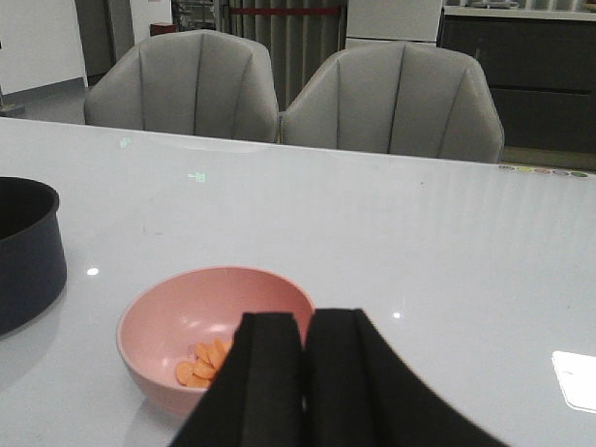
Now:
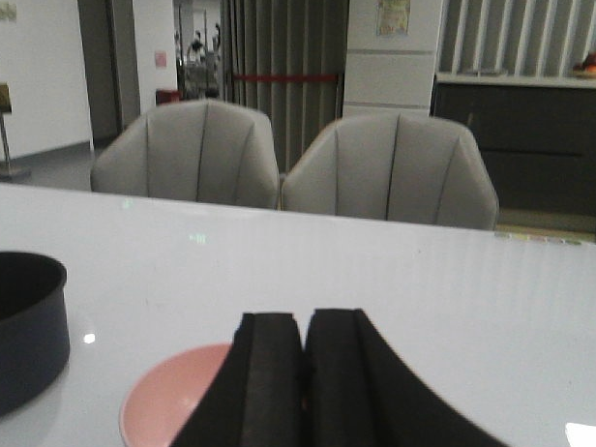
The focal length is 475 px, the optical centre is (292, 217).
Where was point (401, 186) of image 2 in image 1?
[404, 120]
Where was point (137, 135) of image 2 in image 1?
[130, 67]
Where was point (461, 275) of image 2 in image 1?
[462, 205]
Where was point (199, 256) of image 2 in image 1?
[197, 187]
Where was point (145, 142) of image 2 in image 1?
[139, 74]
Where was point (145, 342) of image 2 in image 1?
[144, 267]
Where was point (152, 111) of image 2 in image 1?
[145, 42]
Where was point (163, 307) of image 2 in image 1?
[161, 235]
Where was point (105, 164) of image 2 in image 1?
[99, 97]
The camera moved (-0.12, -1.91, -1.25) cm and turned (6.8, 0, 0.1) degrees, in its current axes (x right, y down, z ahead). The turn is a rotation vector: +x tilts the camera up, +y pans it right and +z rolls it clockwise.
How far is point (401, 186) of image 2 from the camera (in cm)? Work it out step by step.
Match in image 1: (404, 120)
Lens distortion: small
With the camera's turn undone = (404, 120) rotated by (-6.8, 0, -0.1) degrees = (402, 177)
Disparity in y = 177 - 186 = -9 px, too small to triangulate
Estimated depth ≈ 115.4 cm
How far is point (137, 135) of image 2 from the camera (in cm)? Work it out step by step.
Match in image 1: (130, 67)
Lens distortion: small
With the camera's turn undone = (130, 67) rotated by (-6.8, 0, -0.1) degrees = (135, 127)
Disparity in y = 127 - 135 = -8 px, too small to triangulate
Estimated depth ≈ 124.1 cm
